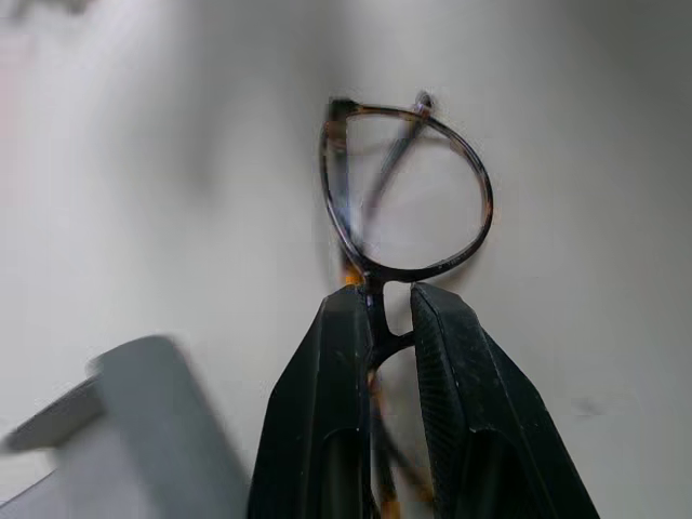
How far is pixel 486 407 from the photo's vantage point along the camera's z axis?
2.49 inches

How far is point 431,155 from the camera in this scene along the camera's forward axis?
0.425 ft

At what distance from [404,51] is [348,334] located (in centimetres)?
10.5

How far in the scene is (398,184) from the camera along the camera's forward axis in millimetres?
132

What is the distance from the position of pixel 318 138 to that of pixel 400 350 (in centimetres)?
7.6

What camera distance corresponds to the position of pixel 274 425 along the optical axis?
0.205 feet

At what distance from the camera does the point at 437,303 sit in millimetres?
85

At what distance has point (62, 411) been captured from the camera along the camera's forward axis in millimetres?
136

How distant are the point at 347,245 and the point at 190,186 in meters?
0.077

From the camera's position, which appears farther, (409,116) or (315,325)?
(409,116)

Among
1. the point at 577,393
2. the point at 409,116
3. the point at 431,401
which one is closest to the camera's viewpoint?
the point at 431,401

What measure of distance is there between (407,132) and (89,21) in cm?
18.5

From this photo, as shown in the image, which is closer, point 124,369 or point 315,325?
point 315,325

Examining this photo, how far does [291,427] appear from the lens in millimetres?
62

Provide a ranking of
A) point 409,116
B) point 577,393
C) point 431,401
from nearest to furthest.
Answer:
point 431,401 < point 577,393 < point 409,116

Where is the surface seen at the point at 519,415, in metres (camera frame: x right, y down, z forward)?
(0.025, 0.023, 0.063)

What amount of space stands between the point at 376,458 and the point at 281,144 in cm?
10.6

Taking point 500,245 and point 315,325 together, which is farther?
point 500,245

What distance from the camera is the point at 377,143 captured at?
0.449 feet

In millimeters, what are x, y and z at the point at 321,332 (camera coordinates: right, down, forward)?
(-5, 13, 77)

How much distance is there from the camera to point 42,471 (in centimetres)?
17.0

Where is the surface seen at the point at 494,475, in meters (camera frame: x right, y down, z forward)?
(0.021, 0.031, 0.062)

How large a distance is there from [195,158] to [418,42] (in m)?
0.093
